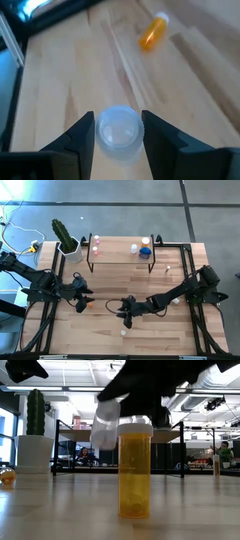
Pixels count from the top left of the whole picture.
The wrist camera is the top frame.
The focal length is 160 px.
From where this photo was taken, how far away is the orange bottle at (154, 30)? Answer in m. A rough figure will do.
Close to 0.27 m.
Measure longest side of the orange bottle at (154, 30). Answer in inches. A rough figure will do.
Maybe 3 in.
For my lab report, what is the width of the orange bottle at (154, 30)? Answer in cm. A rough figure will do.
Roughly 3 cm.
